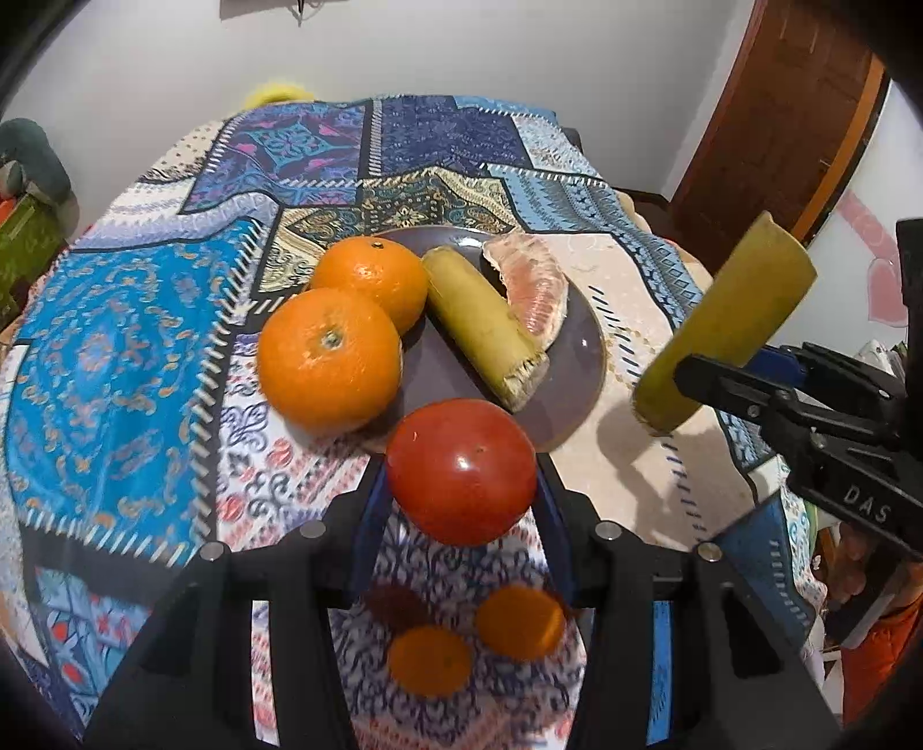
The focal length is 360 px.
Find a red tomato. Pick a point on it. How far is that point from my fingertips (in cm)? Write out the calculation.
Where the fingertips would meet: at (462, 464), depth ≈ 13.1 cm
Red tomato: at (460, 462), depth ≈ 9.0 cm
Ahead = object depth - fingertip depth = 9.0 - 13.1 = -4.1 cm
Right of the fingertips ≈ 0.0 cm
Down from the fingertips ≈ -1.1 cm
Straight-line distance = sqrt(ahead^2 + right^2 + down^2) = sqrt((-4.1)^2 + 0.0^2 + (-1.1)^2) = 4.2 cm
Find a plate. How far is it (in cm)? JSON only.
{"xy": [437, 371], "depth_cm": 20.2}
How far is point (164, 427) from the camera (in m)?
0.152
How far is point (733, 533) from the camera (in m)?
0.168
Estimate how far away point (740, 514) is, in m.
0.176
